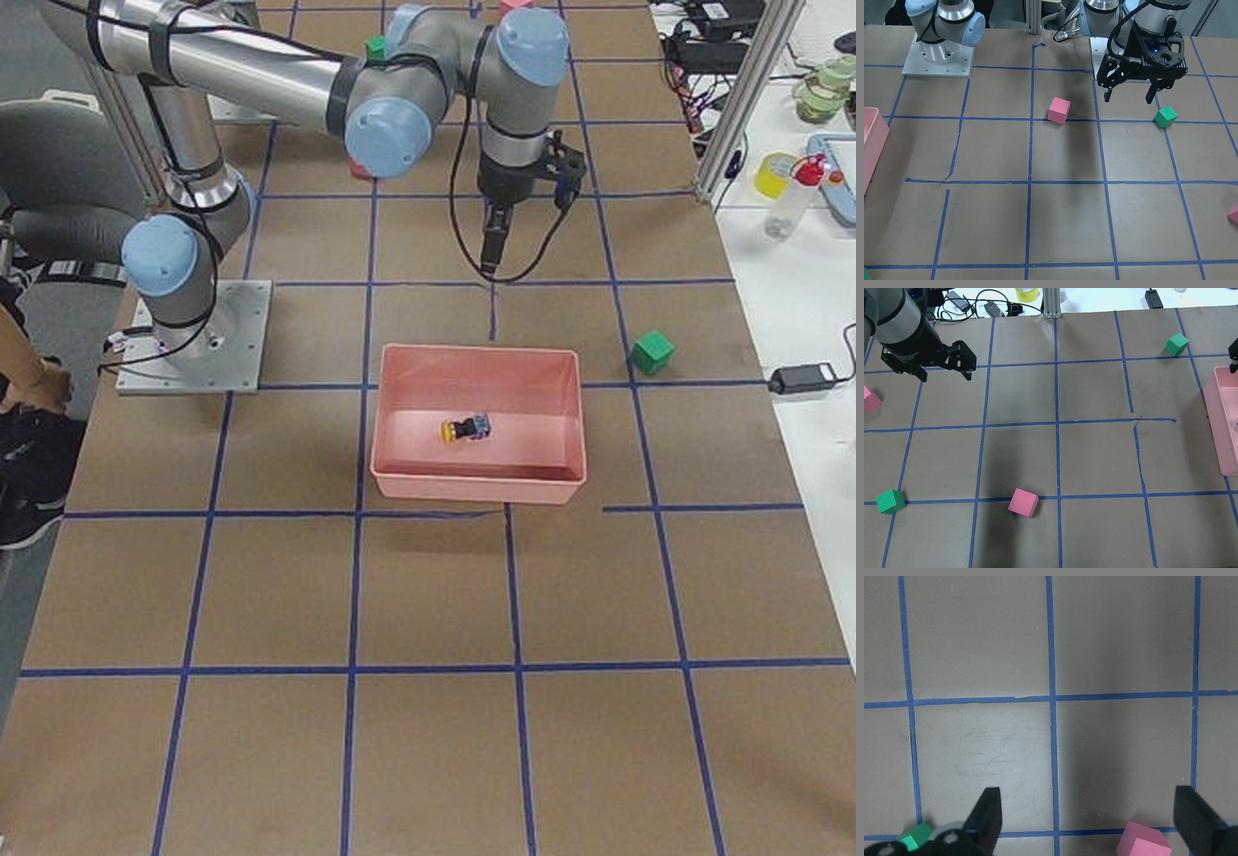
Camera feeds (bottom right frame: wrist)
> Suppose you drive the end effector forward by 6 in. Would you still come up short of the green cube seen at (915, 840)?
Yep
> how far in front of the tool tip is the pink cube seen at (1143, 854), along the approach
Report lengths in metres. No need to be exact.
The pink cube seen at (1143, 854) is 0.25 m ahead.
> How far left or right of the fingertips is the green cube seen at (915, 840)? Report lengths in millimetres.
Around 254 mm to the left.
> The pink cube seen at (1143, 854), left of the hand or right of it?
Easy: right.
